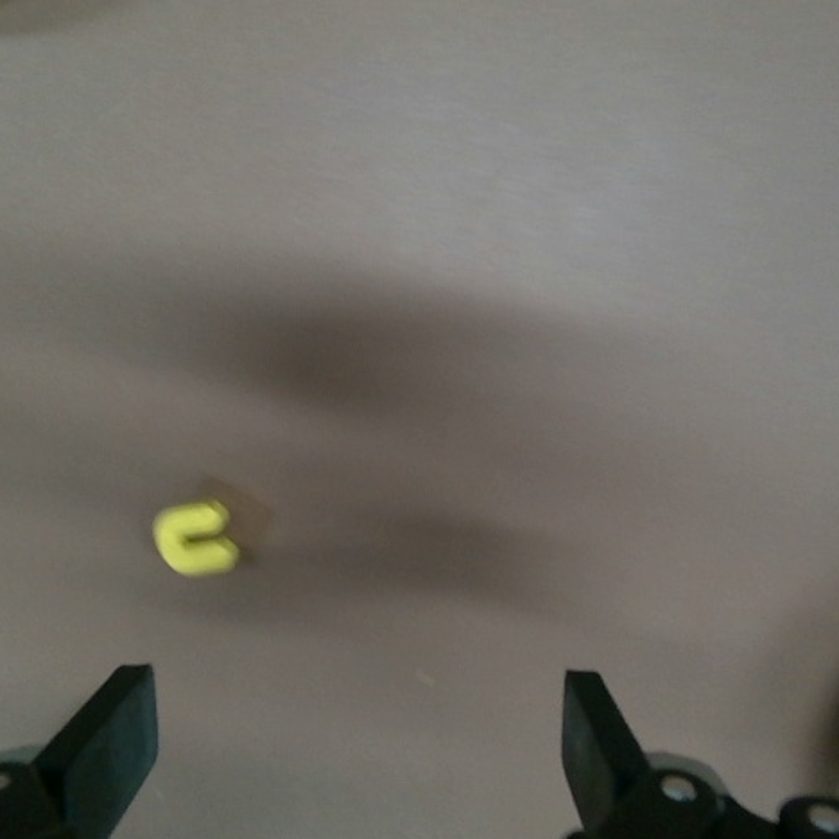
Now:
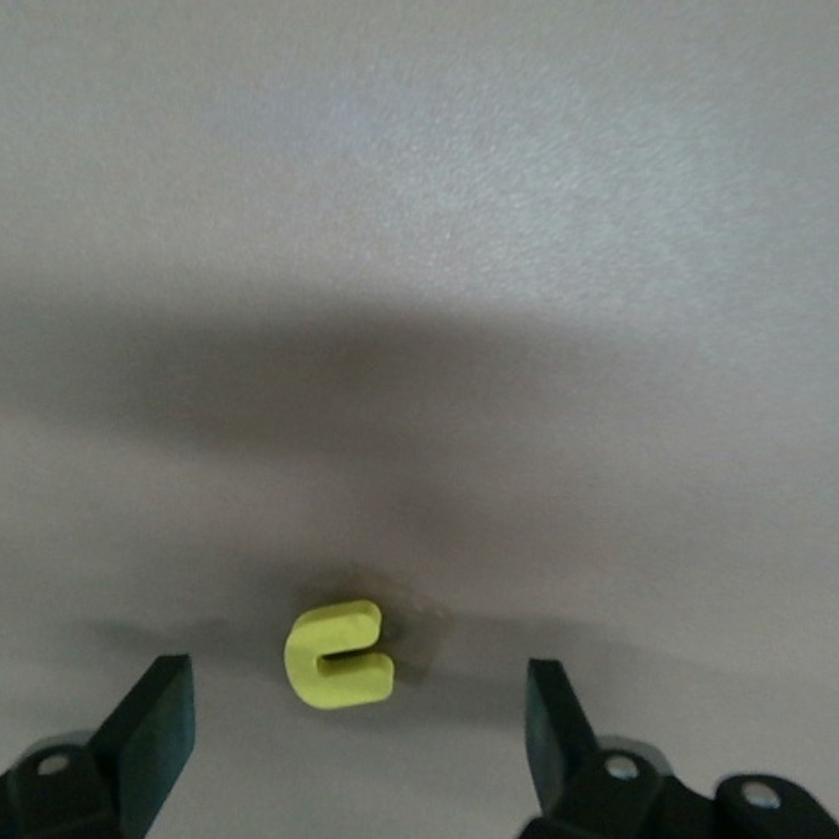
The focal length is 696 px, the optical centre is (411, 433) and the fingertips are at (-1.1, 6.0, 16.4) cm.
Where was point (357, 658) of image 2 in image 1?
[209, 541]
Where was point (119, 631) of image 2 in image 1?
[57, 514]
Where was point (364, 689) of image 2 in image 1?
[214, 563]
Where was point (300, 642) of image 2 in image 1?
[167, 525]
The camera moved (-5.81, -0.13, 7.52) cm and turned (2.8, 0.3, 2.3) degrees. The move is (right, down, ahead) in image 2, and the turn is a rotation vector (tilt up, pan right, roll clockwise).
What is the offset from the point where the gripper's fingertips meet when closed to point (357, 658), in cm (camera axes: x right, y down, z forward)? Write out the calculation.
In image 1: (209, 541)
Lens distortion: small
Without the rotation = (209, 541) rotated by (-2.8, -0.3, -2.3) degrees = (208, 585)
Parallax in x = 208 - 357 = -149 px
Pixels from centre = 208 - 411 = -203 px
Depth = (focal length × move right - pixels from centre × move ahead) / parallax = (696 × (-5.81) - (-203) × 7.52) / (-149) = (-4043.76 - (-1526.56)) / (-149) = -2517.2 / (-149) = 16.9 cm
Right of the camera = (x - centre x) × depth / focal length = (357 - 411) × 16.9 / 696 = -1.3 cm
Down from the camera = (y - centre y) × depth / focal length = (658 - 433) × 16.9 / 696 = 5.5 cm
Offset = (right, down, depth) - fingertips = (-1.3, 5.5, 16.9) - (-1.1, 6.0, 16.4) = (-0.2, -0.5, 0.5) cm
If I closed now, would that point be between the fingertips? yes
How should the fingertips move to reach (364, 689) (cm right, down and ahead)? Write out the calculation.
In image 1: (214, 563)
Lens distortion: small
Without the rotation = (214, 563) rotated by (-2.8, -0.3, -2.3) degrees = (214, 607)
Parallax in x = 214 - 364 = -150 px
Pixels from centre = 214 - 411 = -197 px
Depth = (focal length × move right - pixels from centre × move ahead) / parallax = (696 × (-5.81) - (-197) × 7.52) / (-150) = (-4043.76 - (-1481.44)) / (-150) = -2562.32 / (-150) = 17.1 cm
Right of the camera = (x - centre x) × depth / focal length = (364 - 411) × 17.1 / 696 = -1.2 cm
Down from the camera = (y - centre y) × depth / focal length = (689 - 433) × 17.1 / 696 = 6.3 cm
Offset = (right, down, depth) - fingertips = (-1.2, 6.3, 17.1) - (-1.1, 6.0, 16.4) = (-0.1, 0.3, 0.7) cm
If I closed now, would that point be between the fingertips? maybe
